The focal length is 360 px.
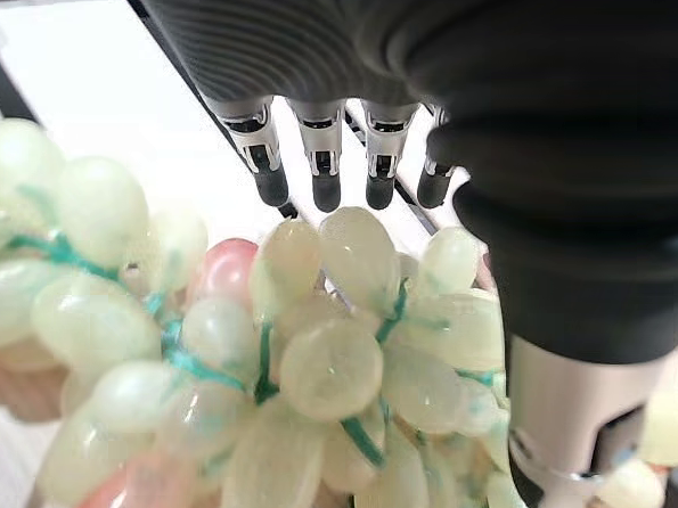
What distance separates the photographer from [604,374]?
0.049m

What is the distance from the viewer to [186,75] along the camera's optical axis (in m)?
0.163

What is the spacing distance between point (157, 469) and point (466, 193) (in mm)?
88

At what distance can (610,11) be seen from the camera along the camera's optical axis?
0.038 meters

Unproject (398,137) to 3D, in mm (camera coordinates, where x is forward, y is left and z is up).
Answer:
(127, -21, 40)

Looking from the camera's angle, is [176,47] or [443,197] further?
[443,197]

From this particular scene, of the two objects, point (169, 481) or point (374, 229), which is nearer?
point (169, 481)

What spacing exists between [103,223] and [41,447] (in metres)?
0.057

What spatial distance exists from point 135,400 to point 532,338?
8.8 centimetres

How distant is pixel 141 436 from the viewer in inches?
3.35

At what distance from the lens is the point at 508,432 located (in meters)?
0.067

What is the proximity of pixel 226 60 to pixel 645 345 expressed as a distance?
0.084 m

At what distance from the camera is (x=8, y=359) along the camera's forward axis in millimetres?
86

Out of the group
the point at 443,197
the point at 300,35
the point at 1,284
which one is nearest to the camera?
the point at 300,35

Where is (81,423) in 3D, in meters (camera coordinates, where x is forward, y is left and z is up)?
(0.085, 0.061, -0.041)

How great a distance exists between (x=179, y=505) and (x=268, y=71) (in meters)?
0.093

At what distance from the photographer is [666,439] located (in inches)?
4.13

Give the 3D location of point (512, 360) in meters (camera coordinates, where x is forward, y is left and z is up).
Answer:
(0.061, -0.031, -0.019)

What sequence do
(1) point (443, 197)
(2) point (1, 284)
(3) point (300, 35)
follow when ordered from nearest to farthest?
(3) point (300, 35) < (2) point (1, 284) < (1) point (443, 197)

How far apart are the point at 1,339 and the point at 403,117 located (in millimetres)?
118

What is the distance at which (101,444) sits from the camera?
83mm

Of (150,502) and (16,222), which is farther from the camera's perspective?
(16,222)

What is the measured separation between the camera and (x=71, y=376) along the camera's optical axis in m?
0.094
